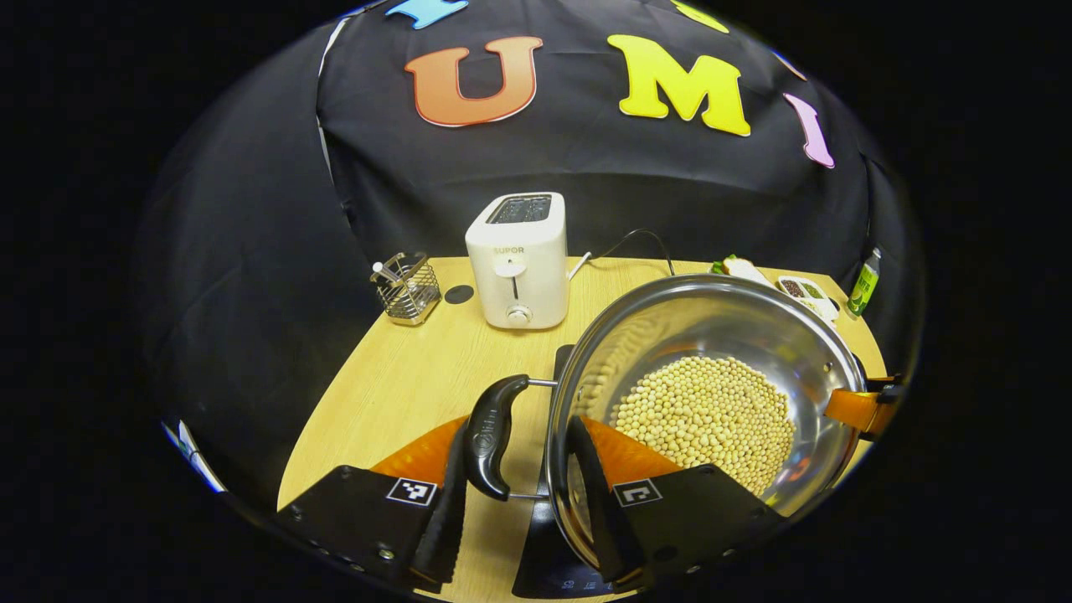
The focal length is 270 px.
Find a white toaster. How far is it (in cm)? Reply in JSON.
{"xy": [515, 235], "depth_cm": 27.5}
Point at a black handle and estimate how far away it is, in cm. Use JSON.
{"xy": [486, 442], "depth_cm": 10.3}
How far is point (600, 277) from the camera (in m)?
0.474
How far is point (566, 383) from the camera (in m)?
0.130
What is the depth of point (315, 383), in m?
0.492
